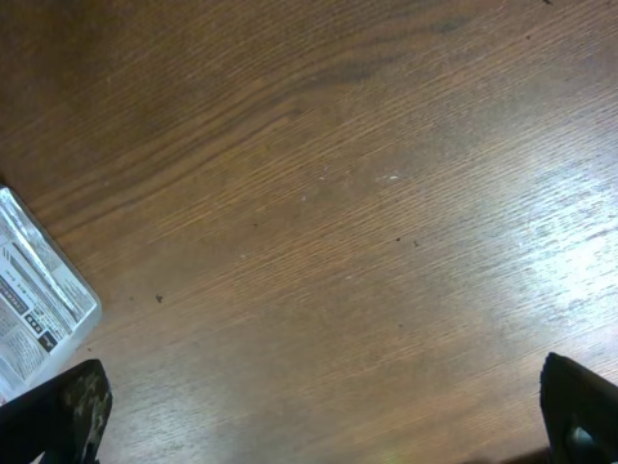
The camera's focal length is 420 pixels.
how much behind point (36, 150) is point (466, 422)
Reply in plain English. 6.2 cm.
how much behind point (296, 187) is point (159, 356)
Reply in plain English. 4.9 cm.
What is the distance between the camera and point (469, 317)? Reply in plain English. Depth: 28.5 cm.
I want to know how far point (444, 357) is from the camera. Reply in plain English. That's 29.7 cm.
